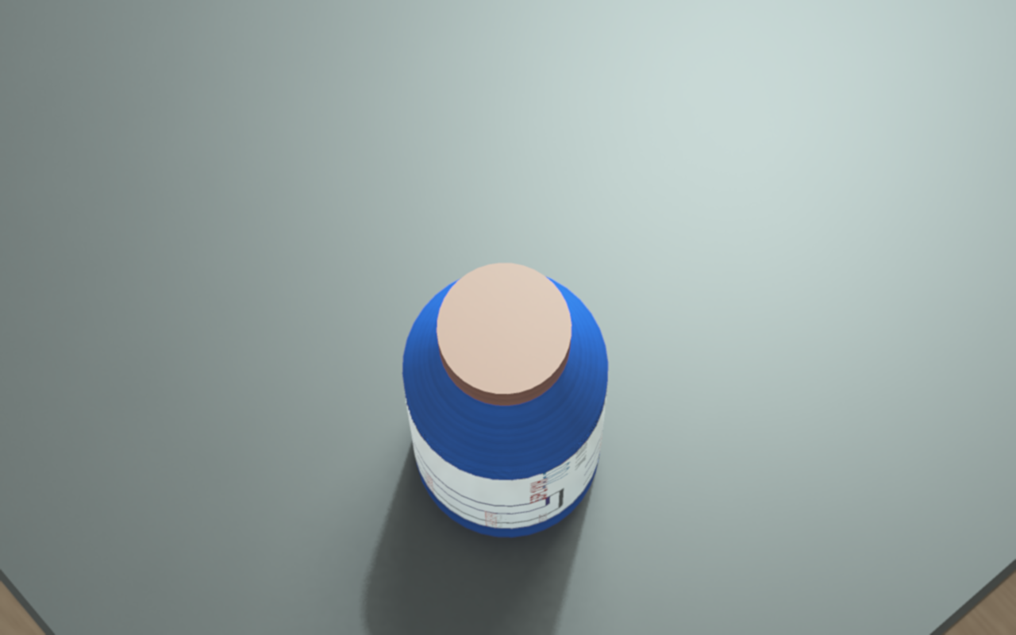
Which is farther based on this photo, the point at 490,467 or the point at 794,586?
the point at 794,586

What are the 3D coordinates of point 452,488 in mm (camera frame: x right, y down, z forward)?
(-14, 42, 840)

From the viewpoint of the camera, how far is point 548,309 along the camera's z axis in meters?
0.758

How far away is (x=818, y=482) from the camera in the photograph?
2.919ft

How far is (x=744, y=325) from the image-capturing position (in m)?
0.899

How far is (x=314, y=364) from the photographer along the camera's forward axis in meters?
0.898

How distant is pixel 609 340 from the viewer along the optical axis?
2.948 feet

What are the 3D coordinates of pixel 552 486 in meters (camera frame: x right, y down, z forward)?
(0.011, 0.041, 0.831)

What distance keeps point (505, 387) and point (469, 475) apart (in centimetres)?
6.0

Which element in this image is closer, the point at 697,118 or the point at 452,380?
the point at 452,380

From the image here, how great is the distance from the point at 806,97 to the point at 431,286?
0.114m

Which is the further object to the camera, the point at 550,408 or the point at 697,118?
the point at 697,118

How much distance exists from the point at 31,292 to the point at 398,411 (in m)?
0.103

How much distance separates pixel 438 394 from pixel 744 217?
0.154 m

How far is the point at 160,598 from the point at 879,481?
0.190 m

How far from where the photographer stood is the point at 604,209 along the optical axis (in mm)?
907

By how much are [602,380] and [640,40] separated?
0.153 m

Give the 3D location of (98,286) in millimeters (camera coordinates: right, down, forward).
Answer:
(-109, -8, 903)

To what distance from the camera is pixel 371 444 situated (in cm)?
89.3

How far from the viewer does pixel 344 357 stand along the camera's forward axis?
0.898m

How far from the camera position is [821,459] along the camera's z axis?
89.1cm
